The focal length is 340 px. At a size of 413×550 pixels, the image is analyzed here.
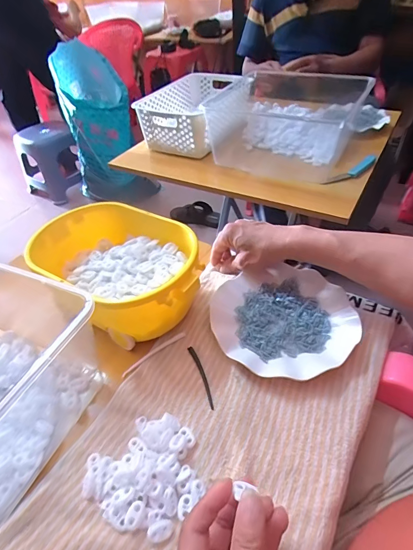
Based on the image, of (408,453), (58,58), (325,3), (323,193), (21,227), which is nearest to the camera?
(408,453)

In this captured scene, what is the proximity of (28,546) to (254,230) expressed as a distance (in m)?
0.414

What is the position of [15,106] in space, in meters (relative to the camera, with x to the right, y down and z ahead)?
(-0.985, -0.873, 1.775)

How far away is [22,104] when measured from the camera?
5.820 feet

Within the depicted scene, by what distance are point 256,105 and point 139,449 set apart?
84.5cm

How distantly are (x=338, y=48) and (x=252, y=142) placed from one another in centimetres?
88.7

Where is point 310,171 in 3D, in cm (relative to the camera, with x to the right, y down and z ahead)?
(25.4, -25.3, 83.4)

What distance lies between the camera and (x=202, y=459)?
348 millimetres

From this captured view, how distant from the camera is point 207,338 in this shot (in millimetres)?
444

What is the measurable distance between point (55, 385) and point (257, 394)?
235 millimetres

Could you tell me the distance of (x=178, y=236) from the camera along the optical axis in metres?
0.482

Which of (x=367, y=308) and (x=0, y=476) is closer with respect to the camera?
(x=0, y=476)

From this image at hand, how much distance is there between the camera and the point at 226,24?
6.607 ft

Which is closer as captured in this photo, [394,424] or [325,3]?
[394,424]

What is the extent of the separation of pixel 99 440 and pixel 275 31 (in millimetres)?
1407

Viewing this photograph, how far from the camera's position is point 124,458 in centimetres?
35.0

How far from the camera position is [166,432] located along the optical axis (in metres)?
0.356

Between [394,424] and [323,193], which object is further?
[323,193]

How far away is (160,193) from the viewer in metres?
1.525

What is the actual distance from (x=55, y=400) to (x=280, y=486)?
256 millimetres

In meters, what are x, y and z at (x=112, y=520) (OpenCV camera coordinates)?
(-0.085, 0.224, 0.312)

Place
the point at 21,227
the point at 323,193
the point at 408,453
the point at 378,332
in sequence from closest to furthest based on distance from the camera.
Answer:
the point at 408,453 → the point at 378,332 → the point at 323,193 → the point at 21,227

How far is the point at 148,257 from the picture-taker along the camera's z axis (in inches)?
19.09
